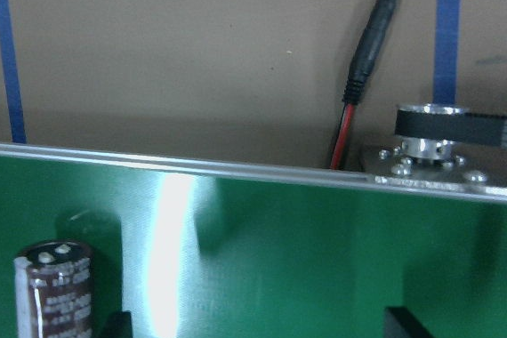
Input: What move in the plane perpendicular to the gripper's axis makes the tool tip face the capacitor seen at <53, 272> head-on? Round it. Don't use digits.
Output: left: eight centimetres, then up: two centimetres
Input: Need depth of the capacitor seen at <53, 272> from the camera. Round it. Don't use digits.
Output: sixteen centimetres
